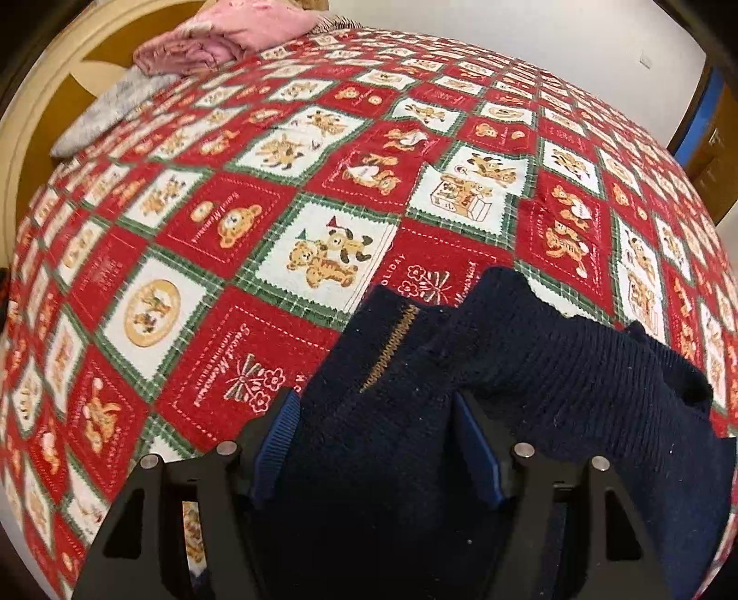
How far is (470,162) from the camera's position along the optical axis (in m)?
0.235

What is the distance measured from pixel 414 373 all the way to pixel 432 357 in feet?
0.038

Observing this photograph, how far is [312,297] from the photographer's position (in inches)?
6.64

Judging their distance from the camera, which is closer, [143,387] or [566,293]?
[143,387]

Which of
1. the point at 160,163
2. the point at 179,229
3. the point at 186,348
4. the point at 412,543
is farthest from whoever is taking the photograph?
the point at 160,163

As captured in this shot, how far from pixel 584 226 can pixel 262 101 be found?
0.434m

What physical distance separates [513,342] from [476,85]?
513 millimetres

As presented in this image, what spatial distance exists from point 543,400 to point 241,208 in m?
0.243

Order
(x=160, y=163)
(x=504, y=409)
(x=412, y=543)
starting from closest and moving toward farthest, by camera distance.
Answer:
1. (x=412, y=543)
2. (x=504, y=409)
3. (x=160, y=163)

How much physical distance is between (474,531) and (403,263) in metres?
0.158

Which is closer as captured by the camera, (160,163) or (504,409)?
(504,409)

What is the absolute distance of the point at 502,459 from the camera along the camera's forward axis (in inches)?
2.70

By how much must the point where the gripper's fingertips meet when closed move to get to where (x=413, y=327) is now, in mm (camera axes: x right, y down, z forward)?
(20, -32, 11)

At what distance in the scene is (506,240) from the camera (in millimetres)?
187

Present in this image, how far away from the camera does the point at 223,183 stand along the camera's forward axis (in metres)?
0.211

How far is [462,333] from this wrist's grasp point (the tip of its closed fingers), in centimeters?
5.2

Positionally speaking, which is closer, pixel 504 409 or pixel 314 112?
pixel 504 409

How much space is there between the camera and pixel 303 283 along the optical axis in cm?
17.3

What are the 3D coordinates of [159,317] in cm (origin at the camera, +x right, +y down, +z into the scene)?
(-14.6, 0.0, 15.6)

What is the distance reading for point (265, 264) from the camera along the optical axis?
178 mm

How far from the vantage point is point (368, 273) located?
176 mm

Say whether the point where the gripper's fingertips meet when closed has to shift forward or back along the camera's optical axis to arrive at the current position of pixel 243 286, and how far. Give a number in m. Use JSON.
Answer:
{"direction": "forward", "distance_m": 0.041}

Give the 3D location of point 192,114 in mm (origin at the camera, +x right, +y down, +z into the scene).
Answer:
(-301, -340, 311)

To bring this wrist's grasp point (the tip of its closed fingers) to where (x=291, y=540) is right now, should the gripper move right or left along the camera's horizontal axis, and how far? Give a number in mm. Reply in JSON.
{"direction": "left", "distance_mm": 37}

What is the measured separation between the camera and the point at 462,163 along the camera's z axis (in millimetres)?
234

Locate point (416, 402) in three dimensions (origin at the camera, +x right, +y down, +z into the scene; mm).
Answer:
(20, 38, 124)

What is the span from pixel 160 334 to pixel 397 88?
429mm
